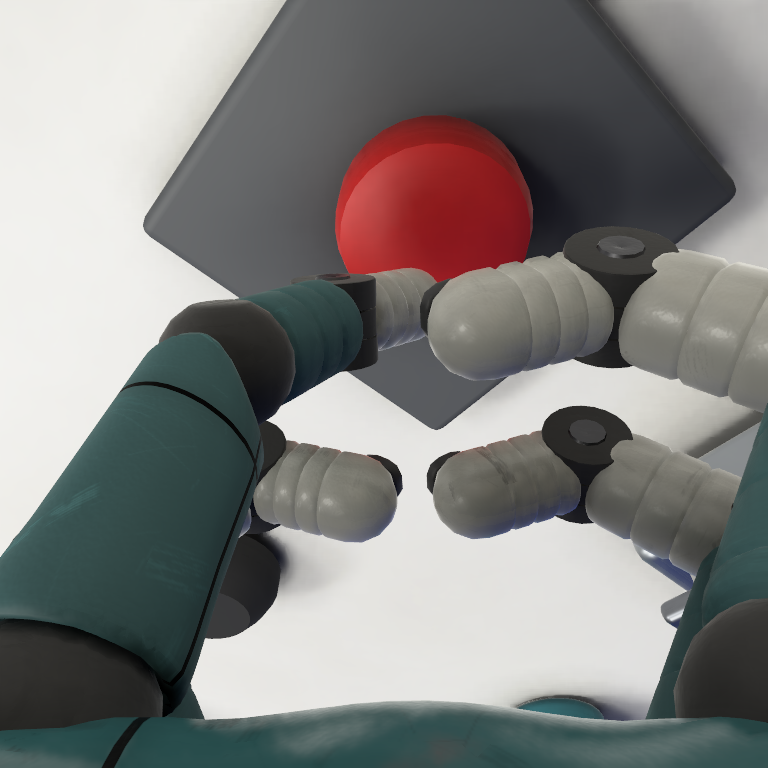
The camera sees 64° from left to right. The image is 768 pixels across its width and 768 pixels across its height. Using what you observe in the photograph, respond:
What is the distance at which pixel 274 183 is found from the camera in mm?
165

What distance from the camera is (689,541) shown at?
9.8 centimetres

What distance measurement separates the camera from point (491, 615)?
1.065 ft

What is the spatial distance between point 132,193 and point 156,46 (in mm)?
43

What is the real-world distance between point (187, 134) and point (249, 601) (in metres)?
0.194

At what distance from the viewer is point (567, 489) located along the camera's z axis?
10.8cm

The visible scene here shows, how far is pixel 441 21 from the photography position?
141mm

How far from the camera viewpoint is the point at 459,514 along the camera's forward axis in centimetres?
10.7

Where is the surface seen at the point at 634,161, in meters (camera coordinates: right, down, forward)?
(0.065, -0.058, 0.160)

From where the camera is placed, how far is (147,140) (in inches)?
6.93

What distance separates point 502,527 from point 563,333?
0.129 ft

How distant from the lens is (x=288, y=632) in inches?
13.33

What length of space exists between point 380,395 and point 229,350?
15.6cm

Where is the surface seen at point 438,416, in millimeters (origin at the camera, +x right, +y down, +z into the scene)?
(19, 11, 215)

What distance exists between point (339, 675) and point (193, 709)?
314 mm

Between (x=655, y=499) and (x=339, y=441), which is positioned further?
(x=339, y=441)

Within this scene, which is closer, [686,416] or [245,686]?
[686,416]

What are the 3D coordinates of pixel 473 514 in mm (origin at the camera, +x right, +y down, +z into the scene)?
(15, 23, 106)

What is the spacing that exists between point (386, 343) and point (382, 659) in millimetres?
287

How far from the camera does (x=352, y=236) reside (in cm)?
15.4

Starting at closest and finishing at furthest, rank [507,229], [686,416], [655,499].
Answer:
[655,499] → [507,229] → [686,416]

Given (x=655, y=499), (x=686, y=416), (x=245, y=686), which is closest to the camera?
(x=655, y=499)

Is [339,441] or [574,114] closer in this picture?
[574,114]
